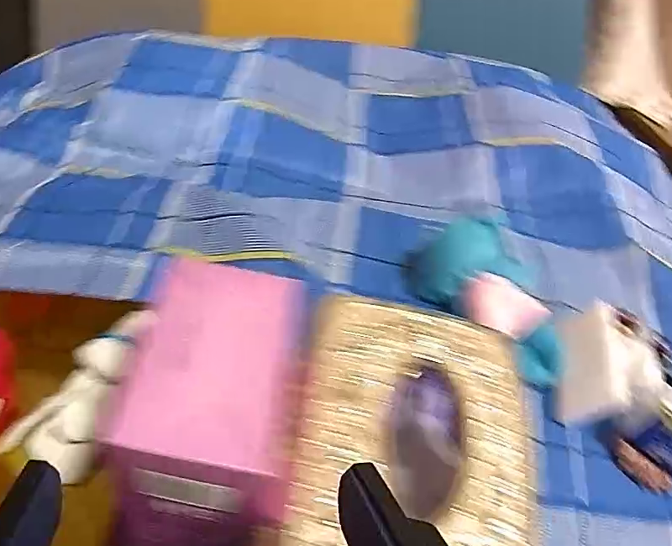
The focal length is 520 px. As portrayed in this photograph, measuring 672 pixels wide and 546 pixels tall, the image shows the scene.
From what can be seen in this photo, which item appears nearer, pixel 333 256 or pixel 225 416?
pixel 225 416

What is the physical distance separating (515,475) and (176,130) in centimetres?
55.2

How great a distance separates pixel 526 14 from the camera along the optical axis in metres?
0.88

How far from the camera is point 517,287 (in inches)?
16.00

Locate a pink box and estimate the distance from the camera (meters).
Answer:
(212, 391), 0.175 meters

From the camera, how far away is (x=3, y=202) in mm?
474

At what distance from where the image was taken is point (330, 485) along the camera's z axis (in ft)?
0.60

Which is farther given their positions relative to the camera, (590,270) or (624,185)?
(624,185)

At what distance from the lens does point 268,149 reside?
0.61 meters

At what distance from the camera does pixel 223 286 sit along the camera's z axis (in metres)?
0.22

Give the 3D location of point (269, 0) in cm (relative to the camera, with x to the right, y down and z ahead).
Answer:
(-9.3, -50.8, 86.4)

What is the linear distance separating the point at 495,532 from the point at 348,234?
0.34 m

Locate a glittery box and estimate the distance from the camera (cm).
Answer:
[422,442], 20.6 cm

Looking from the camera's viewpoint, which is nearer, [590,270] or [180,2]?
[590,270]

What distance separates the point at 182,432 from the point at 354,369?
0.293ft

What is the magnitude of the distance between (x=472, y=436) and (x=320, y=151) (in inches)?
18.98

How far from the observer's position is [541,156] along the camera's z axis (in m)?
0.62

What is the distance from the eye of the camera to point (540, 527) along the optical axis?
0.29 m

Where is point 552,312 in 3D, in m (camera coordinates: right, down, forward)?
(0.205, 0.030, 0.455)
